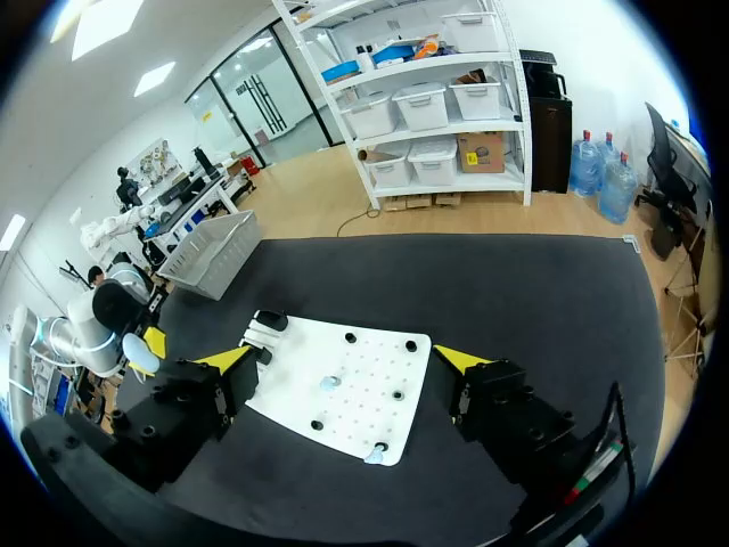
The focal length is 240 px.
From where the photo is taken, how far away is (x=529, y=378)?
18.4 centimetres

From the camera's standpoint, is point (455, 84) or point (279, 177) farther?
point (279, 177)

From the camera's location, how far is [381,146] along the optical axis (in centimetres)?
161.7

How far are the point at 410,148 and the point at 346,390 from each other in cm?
162.3

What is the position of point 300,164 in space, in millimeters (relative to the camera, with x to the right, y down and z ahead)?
(-784, -1577, 3466)

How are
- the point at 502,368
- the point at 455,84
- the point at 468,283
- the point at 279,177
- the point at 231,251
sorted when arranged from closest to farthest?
1. the point at 502,368
2. the point at 468,283
3. the point at 231,251
4. the point at 455,84
5. the point at 279,177

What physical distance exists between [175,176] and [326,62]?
158.65 inches

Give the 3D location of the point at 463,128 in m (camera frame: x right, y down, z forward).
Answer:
(0.647, -0.795, 1.115)

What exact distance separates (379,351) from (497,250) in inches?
8.81

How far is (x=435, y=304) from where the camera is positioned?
0.973 ft

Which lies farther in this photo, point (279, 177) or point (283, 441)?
point (279, 177)

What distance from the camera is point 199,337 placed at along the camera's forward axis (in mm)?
433

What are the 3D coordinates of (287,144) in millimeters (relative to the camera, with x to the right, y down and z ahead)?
(-1115, -2159, 3784)

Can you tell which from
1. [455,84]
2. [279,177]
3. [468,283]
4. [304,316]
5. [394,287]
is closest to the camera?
[468,283]

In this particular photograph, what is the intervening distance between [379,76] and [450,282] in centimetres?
130.4

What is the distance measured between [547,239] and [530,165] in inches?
50.87

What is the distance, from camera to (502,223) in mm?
1282

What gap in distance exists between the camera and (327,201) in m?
2.275

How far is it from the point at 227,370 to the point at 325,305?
29.3 centimetres

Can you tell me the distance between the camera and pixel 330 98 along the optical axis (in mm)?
1231

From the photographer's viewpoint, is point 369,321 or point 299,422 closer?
point 299,422

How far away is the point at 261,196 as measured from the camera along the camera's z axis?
3.186m

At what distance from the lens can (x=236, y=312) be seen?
0.439 meters
